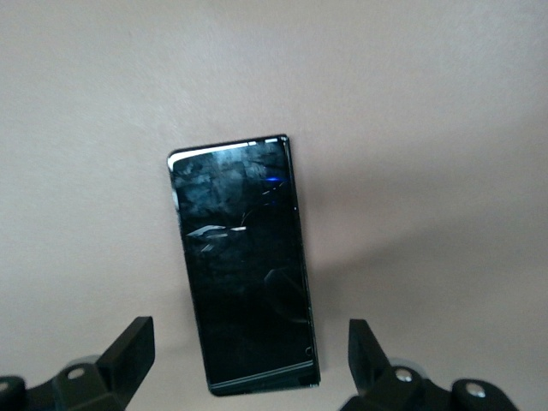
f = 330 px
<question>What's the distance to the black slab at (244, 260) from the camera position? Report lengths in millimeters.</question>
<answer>197 millimeters</answer>
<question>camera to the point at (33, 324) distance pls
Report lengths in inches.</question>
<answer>8.4 inches</answer>
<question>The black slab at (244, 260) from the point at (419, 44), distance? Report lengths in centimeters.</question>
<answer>16.4 centimeters</answer>
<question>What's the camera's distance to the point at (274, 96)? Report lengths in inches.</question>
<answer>7.7 inches</answer>
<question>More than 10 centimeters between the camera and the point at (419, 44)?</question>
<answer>Yep</answer>
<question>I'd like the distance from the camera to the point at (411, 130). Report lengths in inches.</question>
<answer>7.9 inches</answer>
